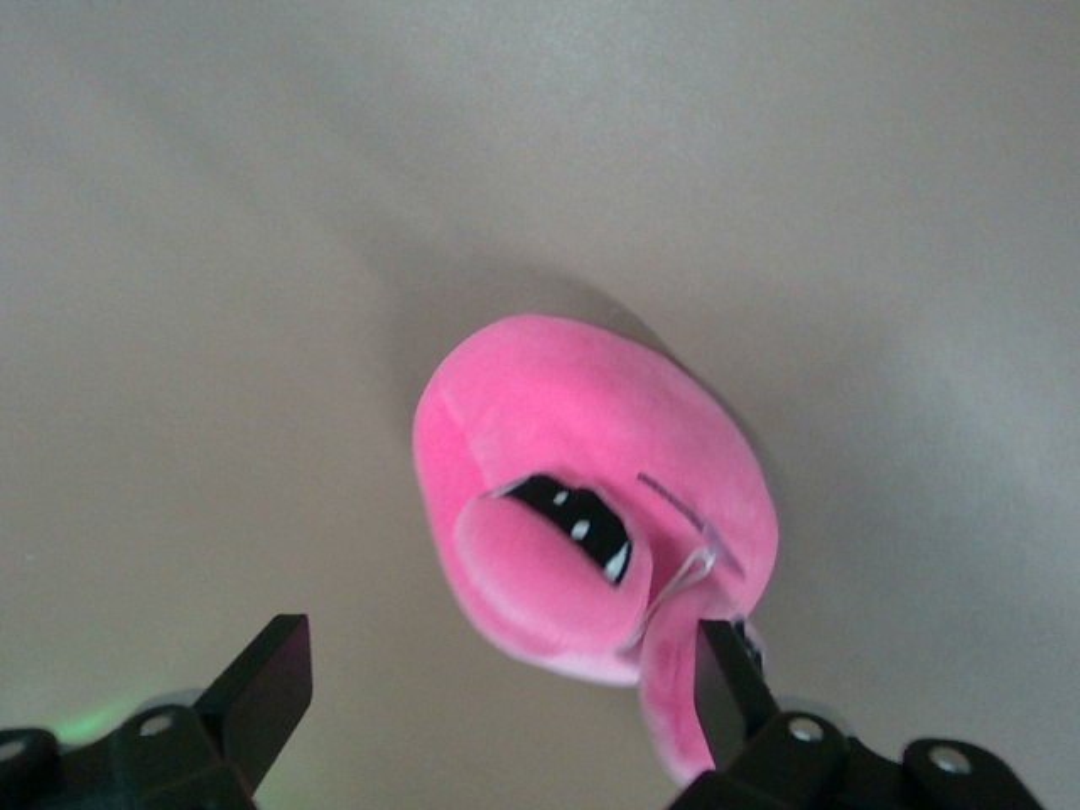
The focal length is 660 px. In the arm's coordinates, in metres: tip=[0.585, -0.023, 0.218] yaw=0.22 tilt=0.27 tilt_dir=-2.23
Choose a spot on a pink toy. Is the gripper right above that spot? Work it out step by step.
Pink toy: at (601, 513)
Spot straight below the gripper: (519, 625)
Gap right in the picture ≈ 0.018 m
Gap up in the picture ≈ 0.022 m
Picture right, in the arm's axes = (cos(yaw), sin(yaw)) = (cos(0.22), sin(0.22)) = (0.976, 0.218)
Picture up, in the arm's axes = (-sin(yaw), cos(yaw)) = (-0.218, 0.976)
Move = gap right · picture right + gap up · picture up = 0.018 · (0.976, 0.218) + 0.022 · (-0.218, 0.976) = (0.013, 0.025) m
New position = tip + move = (0.585, -0.023) + (0.013, 0.025) = (0.598, 0.002) m
Distance to move = √(0.013² + 0.025²) = 0.028 m
Lined up (within 0.02 m)? 0.028 ≥ 0.02, so no
